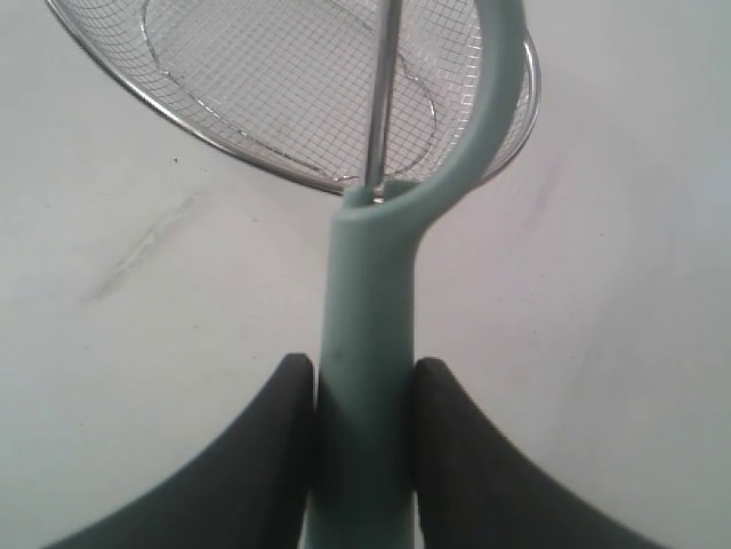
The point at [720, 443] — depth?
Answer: Estimated at 0.333 meters.
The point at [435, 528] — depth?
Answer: Estimated at 0.060 meters.
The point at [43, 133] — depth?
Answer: Estimated at 0.336 meters.
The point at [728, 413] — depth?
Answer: Estimated at 0.341 meters.
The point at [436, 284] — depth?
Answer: Estimated at 0.341 meters.
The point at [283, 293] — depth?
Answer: Estimated at 0.323 meters.
